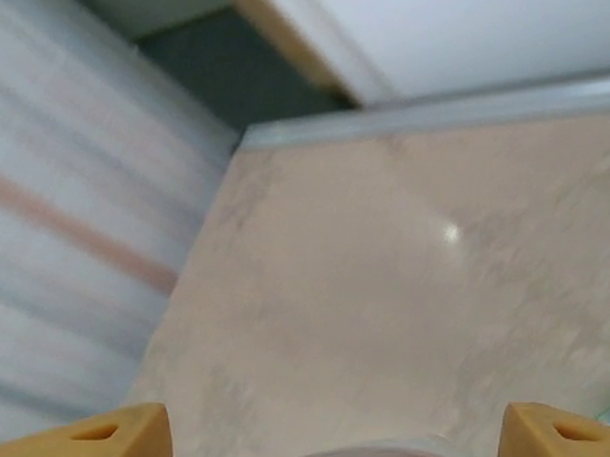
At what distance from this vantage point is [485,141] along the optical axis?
651 mm

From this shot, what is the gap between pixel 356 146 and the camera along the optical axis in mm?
787

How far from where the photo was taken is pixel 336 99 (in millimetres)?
909

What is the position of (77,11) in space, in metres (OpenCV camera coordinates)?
(-0.313, -0.300, 0.828)

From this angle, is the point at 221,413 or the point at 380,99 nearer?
the point at 221,413

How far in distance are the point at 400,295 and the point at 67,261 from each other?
0.487m

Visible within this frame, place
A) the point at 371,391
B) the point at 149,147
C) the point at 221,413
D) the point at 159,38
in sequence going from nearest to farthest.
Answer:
the point at 371,391 < the point at 221,413 < the point at 149,147 < the point at 159,38

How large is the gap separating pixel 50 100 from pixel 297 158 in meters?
0.345

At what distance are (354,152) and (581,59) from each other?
29.4cm

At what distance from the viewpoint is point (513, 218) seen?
57.9cm

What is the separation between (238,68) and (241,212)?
2.139 metres

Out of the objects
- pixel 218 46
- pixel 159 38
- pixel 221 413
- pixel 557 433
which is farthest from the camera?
pixel 159 38

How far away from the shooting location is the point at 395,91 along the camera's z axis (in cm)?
85.5

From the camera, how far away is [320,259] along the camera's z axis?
2.387ft

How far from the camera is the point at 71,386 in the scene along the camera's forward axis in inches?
33.67

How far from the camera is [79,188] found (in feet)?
2.811

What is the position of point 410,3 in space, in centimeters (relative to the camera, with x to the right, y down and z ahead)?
(12.4, -26.3, 68.6)

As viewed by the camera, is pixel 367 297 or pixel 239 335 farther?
pixel 239 335

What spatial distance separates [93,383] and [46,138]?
13.91 inches

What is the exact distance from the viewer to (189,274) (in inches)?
34.89

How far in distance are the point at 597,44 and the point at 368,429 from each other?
0.475m

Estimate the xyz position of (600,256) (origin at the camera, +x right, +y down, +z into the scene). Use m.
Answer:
(0.257, 0.024, 0.505)

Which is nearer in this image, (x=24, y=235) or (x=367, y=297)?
(x=367, y=297)
